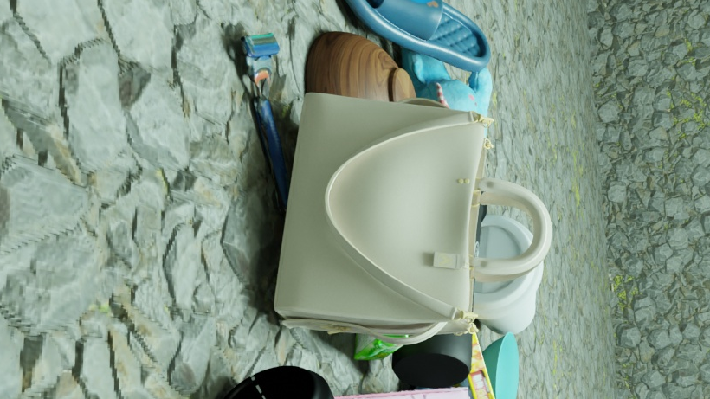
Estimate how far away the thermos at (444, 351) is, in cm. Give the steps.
Opposite edges: (487, 208), (392, 368)
Actual size across the line of sight ≈ 18.4 cm
Size in the image = sqrt((487 - 392)^2 + (368 - 208)^2) = 186 px
Focal length ≈ 790 px
Depth = focal length * actual size / size in the image = 790 * 18.4 / 186 = 78.2 cm
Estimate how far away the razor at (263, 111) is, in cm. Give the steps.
Opposite edges: (257, 35), (285, 209)
Actual size across the line of sight ≈ 13.5 cm
Size in the image = sqrt((285 - 257)^2 + (209 - 35)^2) = 176 px
Depth = focal length * actual size / size in the image = 790 * 13.5 / 176 = 60.6 cm
